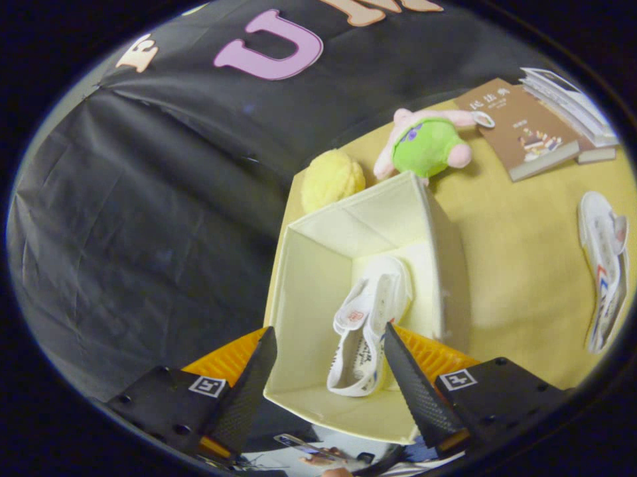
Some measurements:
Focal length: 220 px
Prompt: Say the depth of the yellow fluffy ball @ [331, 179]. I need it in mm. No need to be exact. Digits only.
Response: 424

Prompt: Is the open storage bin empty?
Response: No, a shoe is inside

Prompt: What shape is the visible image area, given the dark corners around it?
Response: Roughly circular, like a fisheye view

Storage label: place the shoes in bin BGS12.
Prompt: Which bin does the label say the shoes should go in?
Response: BGS12

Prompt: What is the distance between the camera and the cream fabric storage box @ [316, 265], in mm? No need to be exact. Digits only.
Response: 316

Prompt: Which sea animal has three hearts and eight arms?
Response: An octopus has three hearts and eight arms.

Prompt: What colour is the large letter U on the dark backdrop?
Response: The letter U is purple.

